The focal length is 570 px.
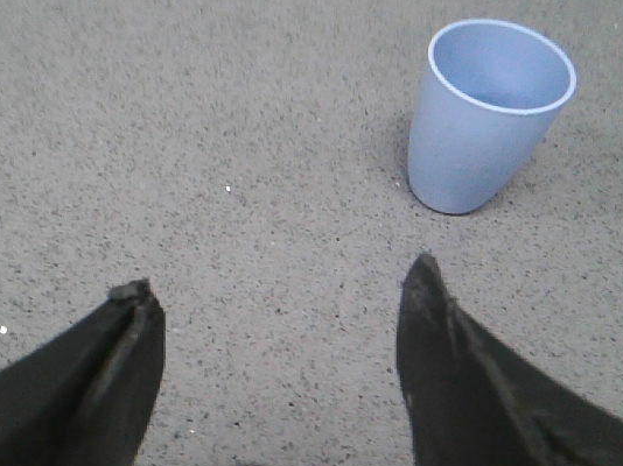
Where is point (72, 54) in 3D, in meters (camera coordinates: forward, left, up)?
(0.441, 0.189, 0.141)

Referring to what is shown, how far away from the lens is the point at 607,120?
0.445 meters

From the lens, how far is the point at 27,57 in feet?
1.425

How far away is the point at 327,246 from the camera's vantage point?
0.355 m

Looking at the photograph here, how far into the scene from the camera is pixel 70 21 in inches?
18.31

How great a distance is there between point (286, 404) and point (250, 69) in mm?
267

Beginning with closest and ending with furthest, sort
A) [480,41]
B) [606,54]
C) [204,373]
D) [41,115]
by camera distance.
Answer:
[204,373] → [480,41] → [41,115] → [606,54]

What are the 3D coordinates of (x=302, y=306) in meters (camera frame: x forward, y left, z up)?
(0.329, 0.005, -0.042)

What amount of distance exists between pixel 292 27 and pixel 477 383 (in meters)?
0.449

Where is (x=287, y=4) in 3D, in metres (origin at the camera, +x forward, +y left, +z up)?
(0.505, 0.021, 0.207)

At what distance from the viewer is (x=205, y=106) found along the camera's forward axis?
41.9 cm

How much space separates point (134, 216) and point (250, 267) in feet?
0.269

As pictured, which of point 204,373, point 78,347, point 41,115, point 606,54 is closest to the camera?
point 78,347

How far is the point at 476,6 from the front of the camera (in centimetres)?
52.5

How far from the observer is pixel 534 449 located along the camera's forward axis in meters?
0.070

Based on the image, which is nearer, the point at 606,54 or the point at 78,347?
the point at 78,347

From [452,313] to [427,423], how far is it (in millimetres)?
19

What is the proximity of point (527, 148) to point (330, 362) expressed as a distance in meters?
0.157

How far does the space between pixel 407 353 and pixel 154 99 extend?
358 mm

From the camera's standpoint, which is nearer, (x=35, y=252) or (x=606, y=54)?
(x=35, y=252)

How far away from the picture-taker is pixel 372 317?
1.081ft

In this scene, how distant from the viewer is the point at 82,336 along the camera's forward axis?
86mm

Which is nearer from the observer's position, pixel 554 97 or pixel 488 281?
pixel 554 97
